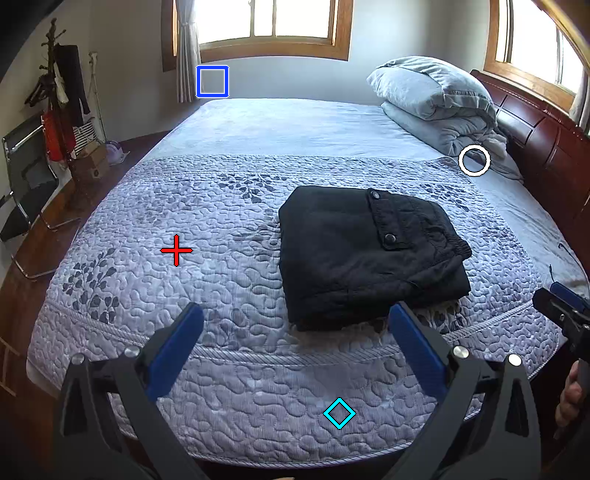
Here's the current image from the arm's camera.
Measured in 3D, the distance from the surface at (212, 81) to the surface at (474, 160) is 210.7 cm.
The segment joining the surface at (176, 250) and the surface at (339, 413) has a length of 38.5 cm.
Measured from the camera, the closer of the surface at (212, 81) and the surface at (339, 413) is the surface at (339, 413).
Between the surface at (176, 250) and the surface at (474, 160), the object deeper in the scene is the surface at (474, 160).
